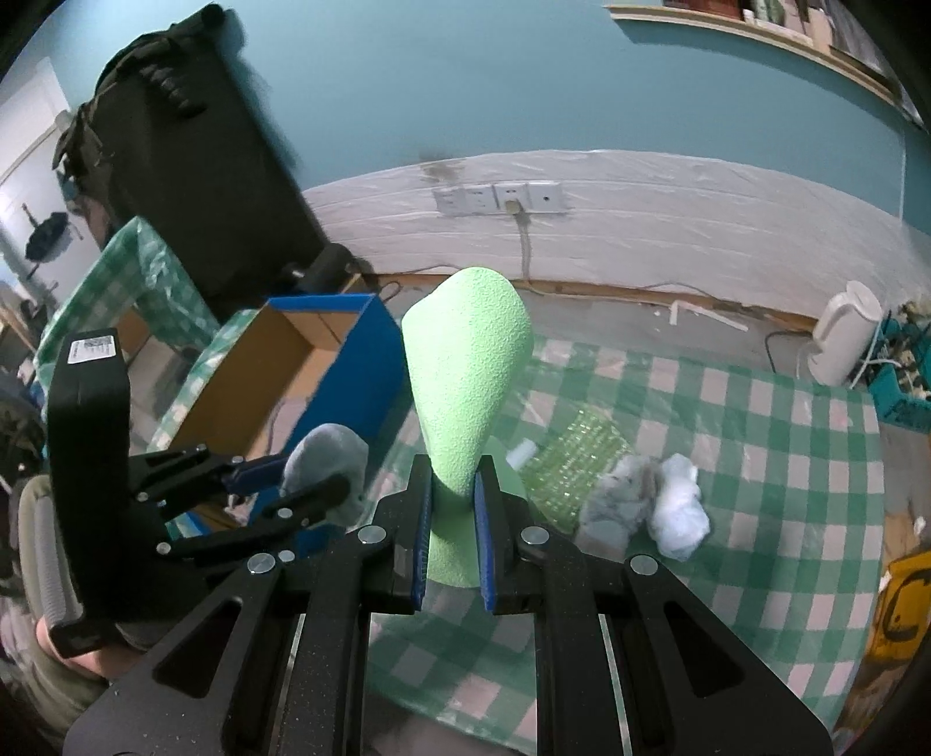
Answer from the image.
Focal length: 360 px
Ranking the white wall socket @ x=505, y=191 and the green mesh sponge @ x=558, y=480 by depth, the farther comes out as the white wall socket.
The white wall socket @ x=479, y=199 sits 821 mm from the camera.
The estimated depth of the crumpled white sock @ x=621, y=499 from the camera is 246 mm.
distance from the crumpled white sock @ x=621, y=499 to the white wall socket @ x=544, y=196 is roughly 719 mm
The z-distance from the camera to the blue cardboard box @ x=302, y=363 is 529 mm.
